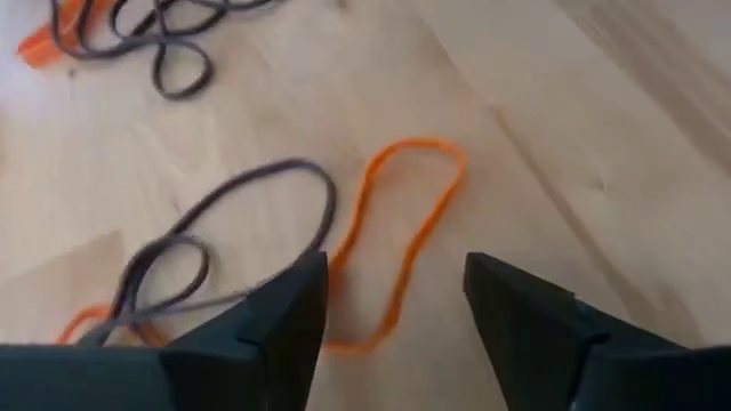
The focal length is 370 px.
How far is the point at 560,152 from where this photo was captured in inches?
4.63

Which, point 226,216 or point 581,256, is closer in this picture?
point 581,256

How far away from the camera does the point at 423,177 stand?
0.12 metres

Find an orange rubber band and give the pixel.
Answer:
[399, 234]

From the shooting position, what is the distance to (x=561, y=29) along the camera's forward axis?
134 millimetres

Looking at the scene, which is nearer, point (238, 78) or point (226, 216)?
point (226, 216)

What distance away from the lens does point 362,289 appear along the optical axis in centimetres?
11.3

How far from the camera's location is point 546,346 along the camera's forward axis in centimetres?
7.1

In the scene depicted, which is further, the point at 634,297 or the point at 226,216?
the point at 226,216

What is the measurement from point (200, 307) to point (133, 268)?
29mm

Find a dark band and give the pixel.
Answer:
(229, 222)

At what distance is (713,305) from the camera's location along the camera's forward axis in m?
0.10

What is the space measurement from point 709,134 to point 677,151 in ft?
0.04

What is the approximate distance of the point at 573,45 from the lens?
0.13 meters

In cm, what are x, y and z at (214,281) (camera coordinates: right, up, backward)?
(-5.1, -2.4, -12.2)

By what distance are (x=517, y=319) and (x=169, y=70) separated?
0.555 feet

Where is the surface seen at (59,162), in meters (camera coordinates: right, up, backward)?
(-0.130, 0.020, -0.154)

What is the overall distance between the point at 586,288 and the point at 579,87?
68mm

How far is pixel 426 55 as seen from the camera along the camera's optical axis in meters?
0.14
